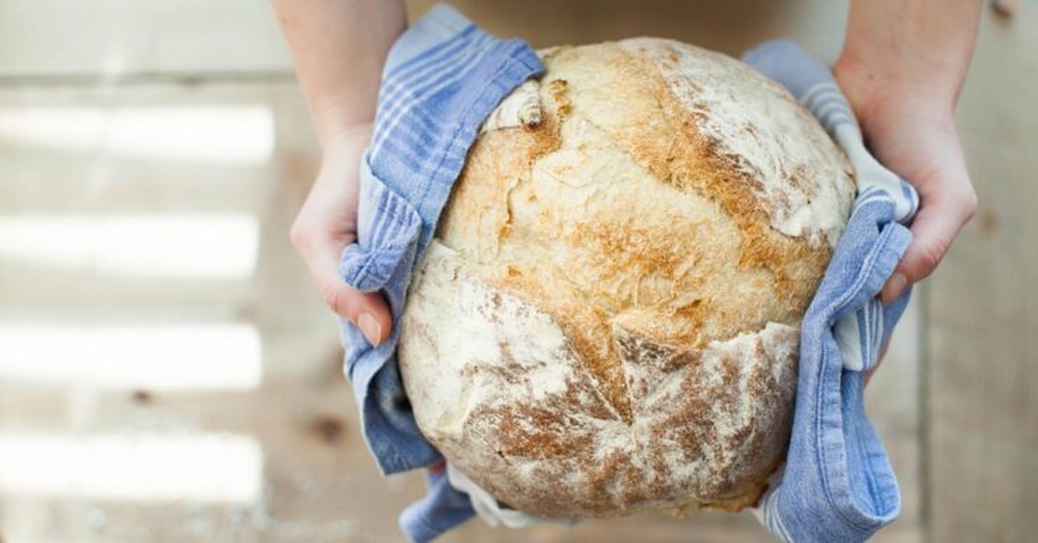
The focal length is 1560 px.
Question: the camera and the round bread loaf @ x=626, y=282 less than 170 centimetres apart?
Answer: Yes.

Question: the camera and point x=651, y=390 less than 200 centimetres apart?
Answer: Yes.

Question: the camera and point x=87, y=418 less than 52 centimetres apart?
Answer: No.

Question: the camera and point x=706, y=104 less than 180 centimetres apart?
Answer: Yes.

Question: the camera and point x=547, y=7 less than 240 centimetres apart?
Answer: Yes.

